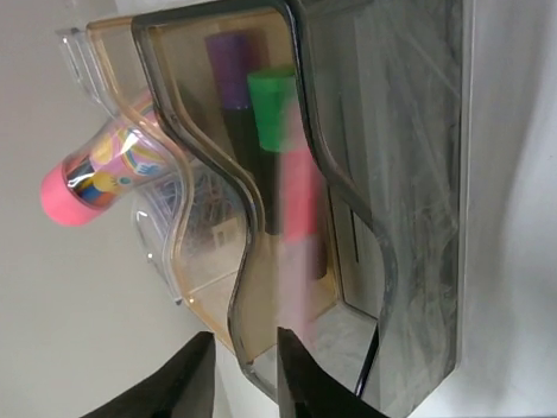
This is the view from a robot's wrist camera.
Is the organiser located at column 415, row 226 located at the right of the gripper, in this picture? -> yes
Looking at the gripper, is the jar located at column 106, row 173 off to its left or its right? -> That's left.
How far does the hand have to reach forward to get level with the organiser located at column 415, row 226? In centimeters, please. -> 2.4 cm forward.
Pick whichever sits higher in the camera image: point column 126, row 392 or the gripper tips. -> In the camera image, the gripper tips appear higher than point column 126, row 392.
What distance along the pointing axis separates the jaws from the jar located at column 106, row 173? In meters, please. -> 0.148 m from the fingertips.
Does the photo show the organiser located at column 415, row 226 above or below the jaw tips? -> In the photo, the organiser located at column 415, row 226 is above the jaw tips.
